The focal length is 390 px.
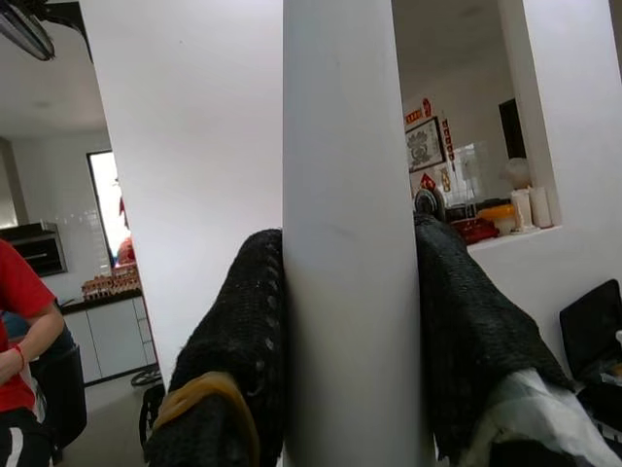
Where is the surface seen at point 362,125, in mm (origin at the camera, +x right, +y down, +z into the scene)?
(10, -20, 75)

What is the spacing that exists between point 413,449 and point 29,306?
1.147m

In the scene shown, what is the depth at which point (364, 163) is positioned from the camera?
0.075m

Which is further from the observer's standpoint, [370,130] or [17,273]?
[17,273]

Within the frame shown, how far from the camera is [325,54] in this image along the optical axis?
0.078 meters

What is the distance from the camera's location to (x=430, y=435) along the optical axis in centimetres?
7.0

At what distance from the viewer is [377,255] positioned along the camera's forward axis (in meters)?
0.072

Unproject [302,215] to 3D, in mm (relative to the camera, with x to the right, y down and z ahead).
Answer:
(-1, -3, 77)

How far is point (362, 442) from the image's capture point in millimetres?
68

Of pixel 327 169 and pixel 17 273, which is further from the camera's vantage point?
pixel 17 273

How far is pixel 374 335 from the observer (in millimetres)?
69

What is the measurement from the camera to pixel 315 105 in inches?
3.04

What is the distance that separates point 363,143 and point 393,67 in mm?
20

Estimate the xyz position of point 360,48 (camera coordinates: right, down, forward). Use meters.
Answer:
(0.010, -0.037, 0.078)

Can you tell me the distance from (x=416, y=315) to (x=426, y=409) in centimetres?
1.7

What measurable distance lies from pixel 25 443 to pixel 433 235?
1.110 metres

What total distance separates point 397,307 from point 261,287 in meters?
0.025

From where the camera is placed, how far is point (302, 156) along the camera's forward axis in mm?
78

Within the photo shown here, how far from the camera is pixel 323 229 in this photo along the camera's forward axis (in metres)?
0.074

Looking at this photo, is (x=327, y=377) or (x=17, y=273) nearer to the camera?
(x=327, y=377)
